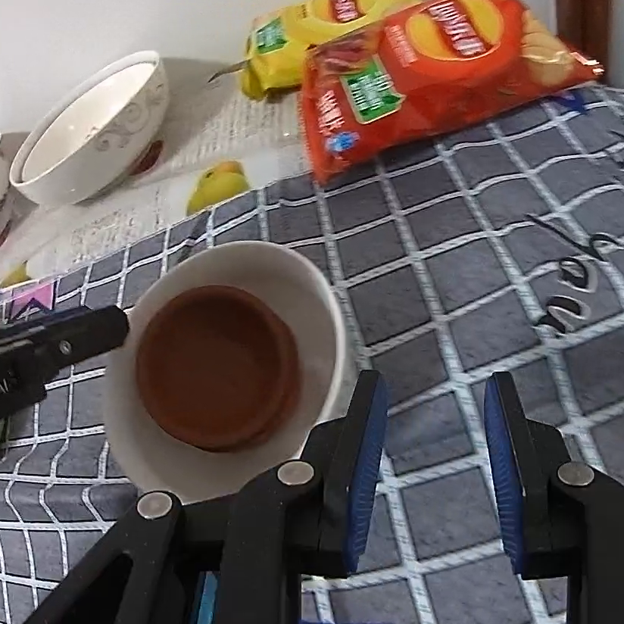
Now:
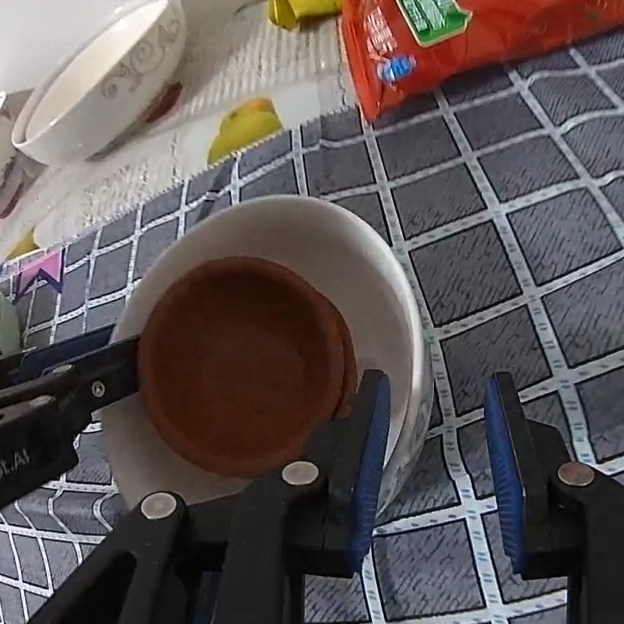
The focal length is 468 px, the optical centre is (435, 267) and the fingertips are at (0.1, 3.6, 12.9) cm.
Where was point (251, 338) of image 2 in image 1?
[224, 346]
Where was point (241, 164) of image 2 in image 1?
[215, 217]
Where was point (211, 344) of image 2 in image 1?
[191, 355]
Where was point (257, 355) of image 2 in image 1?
[228, 358]
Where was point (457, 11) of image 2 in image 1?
[392, 95]
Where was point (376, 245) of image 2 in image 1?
[321, 282]
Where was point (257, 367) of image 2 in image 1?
[227, 367]
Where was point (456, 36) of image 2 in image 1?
[391, 116]
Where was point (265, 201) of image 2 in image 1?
[235, 245]
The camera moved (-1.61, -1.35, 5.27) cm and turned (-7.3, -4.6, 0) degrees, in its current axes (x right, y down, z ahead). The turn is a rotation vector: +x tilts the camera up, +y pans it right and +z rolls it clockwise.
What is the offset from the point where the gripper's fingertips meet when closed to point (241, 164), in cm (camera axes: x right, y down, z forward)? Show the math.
In image 1: (215, 217)
Lens distortion: too large to triangulate
Depth by eye ≈ 24.8 cm
Right of the camera ≈ -11.1 cm
Down from the camera ≈ -5.9 cm
Offset = (right, down, depth) − fingertips = (-11.1, -5.9, 24.8) − (0.1, 3.6, 12.9) = (-11.2, -9.5, 11.9) cm
Between the fingers? no
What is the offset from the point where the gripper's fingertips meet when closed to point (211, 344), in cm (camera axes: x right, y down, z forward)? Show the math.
In image 1: (191, 355)
Lens distortion: noticeable, but triangulation still works here
Without the rotation = (191, 355) rotated by (7.3, 4.6, 0) degrees = (240, 292)
Disparity in y = 292 − 344 = -52 px
Pixels from centre = 292 − 267 = 25 px
Depth = (focal length × move down − pixels from centre × move ahead) / disparity = (468 × (-1.35) − 25 × 5.27) / (-52) = (-631.8 − 131.75) / (-52) = -763.55 / (-52) = 14.7 cm
Right of the camera ≈ -7.7 cm
Down from the camera ≈ 2.7 cm
Offset = (right, down, depth) − fingertips = (-7.7, 2.7, 14.7) − (0.1, 3.6, 12.9) = (-7.8, -0.9, 1.8) cm
Between the fingers? no
